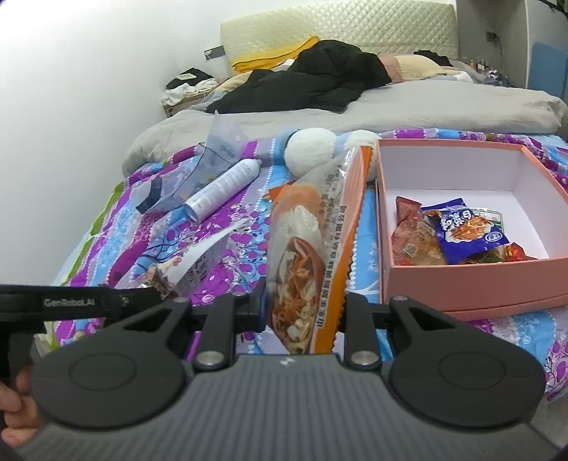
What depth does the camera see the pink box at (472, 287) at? 9.1 inches
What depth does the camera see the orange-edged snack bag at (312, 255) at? 3.7 inches
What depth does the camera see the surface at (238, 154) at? 25.2 inches
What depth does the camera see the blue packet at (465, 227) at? 13.8 inches
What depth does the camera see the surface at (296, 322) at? 3.7 inches
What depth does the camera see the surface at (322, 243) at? 3.6 inches
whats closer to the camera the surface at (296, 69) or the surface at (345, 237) the surface at (345, 237)
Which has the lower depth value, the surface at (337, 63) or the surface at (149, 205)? the surface at (149, 205)
